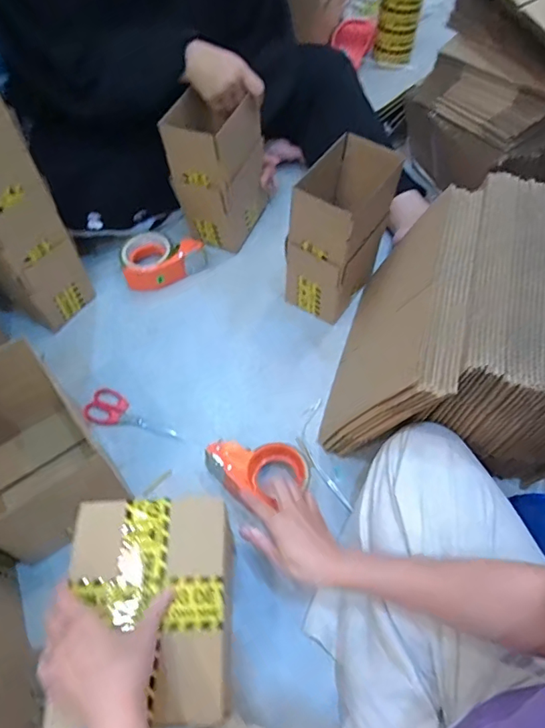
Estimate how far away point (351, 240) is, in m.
0.76
